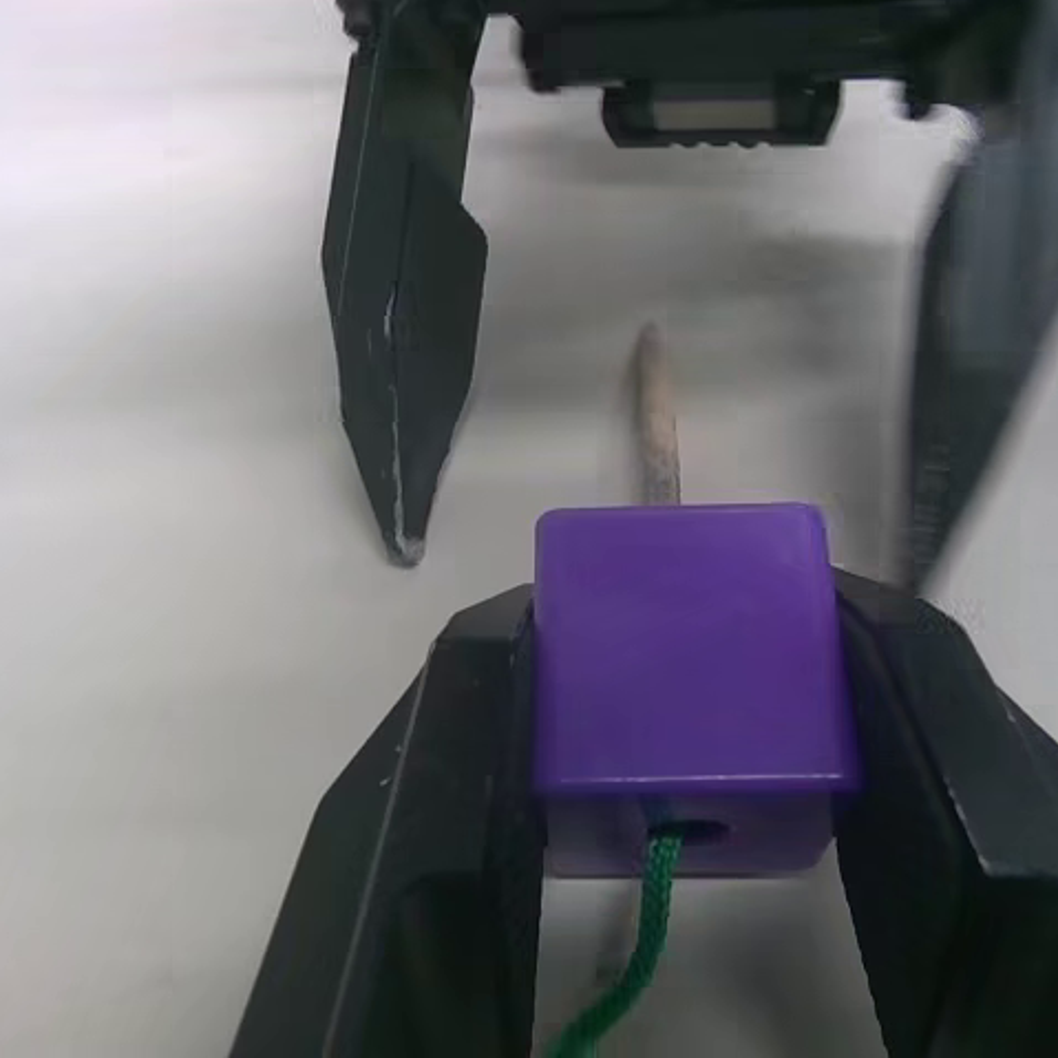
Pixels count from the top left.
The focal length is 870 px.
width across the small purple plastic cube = 3 cm
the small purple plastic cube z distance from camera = 8 cm
